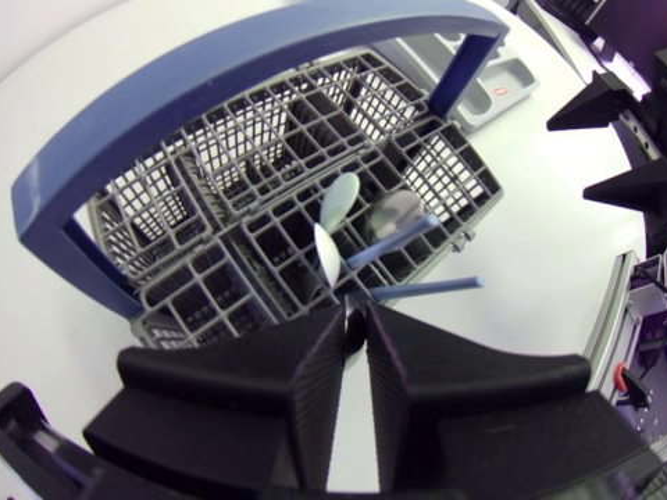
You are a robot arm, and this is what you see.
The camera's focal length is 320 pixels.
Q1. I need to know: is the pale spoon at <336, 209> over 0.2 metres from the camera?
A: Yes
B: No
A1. B

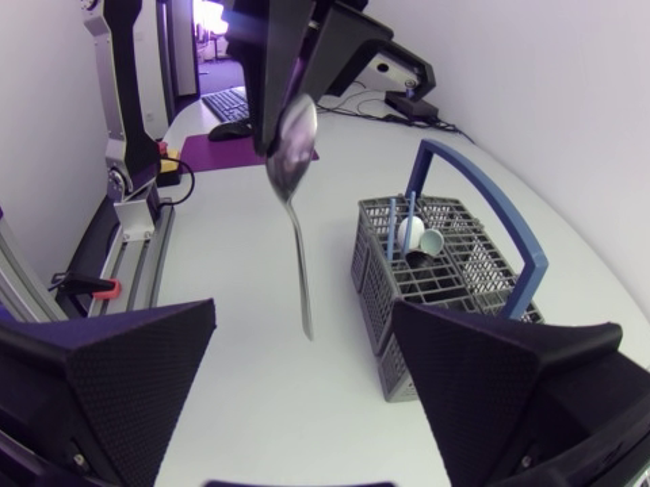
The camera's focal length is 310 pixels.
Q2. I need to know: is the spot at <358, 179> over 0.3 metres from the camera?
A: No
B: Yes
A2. B

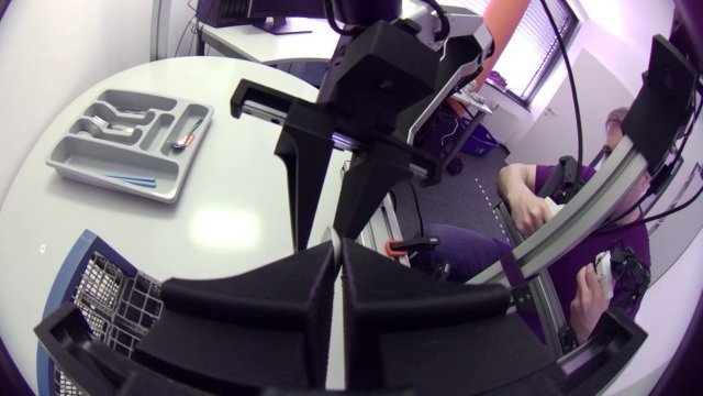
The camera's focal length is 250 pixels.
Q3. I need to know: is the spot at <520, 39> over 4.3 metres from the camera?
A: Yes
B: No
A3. B

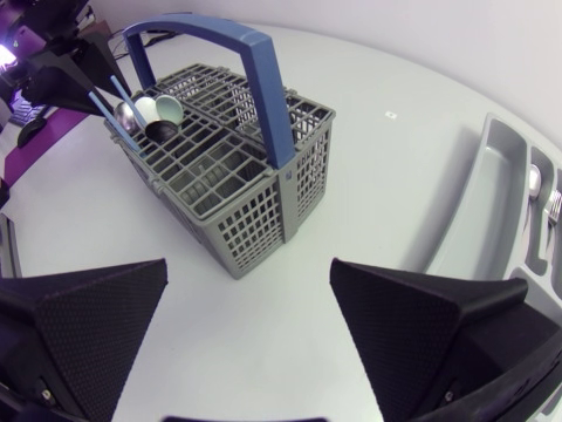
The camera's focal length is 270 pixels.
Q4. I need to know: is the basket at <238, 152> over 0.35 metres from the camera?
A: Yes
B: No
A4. B

